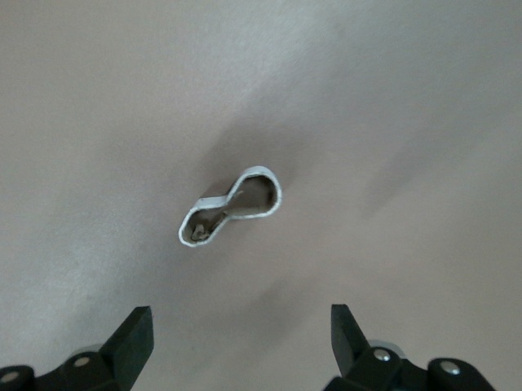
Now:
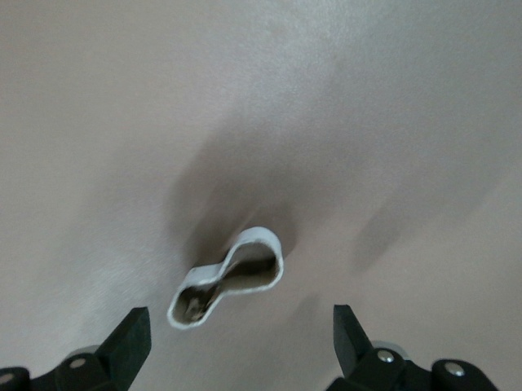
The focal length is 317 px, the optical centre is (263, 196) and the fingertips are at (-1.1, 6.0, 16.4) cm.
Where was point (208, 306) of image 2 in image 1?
[214, 228]
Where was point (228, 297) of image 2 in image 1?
[232, 220]
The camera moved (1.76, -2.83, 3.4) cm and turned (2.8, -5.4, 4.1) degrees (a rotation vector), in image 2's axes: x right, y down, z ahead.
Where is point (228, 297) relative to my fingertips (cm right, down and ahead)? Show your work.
In image 1: (232, 220)
Lens distortion: small
With the camera's turn undone = (232, 220) rotated by (-2.8, 5.4, -4.1) degrees = (264, 237)
Parallax in y = 237 - 297 = -60 px
Pixels from centre = 237 - 196 = 41 px
Depth = (focal length * move down - pixels from centre * move ahead) / parallax = (317 * (-2.83) - 41 * 3.4) / (-60) = (-897.11 - 139.4) / (-60) = -1036.51 / (-60) = 17.3 cm
Right of the camera = (x - centre x) * depth / focal length = (228 - 263) * 17.3 / 317 = -1.9 cm
Down from the camera = (y - centre y) * depth / focal length = (297 - 196) * 17.3 / 317 = 5.5 cm
From the fingertips = (right, down, depth) - fingertips = (-1.9, 5.5, 17.3) - (-1.1, 6.0, 16.4) = (-0.8, -0.5, 0.9) cm
Is that point where the fingertips would close? maybe
